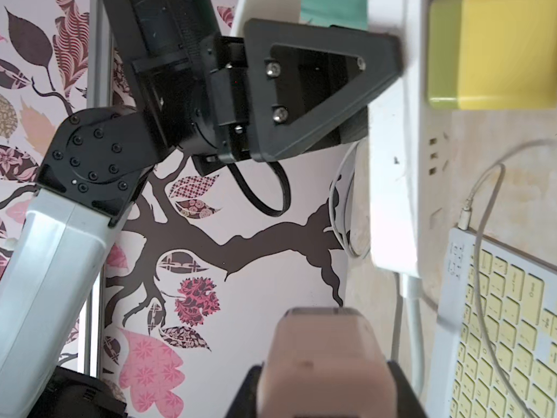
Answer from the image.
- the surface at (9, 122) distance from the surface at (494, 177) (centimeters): 70.6
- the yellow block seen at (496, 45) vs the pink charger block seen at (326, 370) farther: yellow block
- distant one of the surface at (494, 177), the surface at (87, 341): surface at (87, 341)
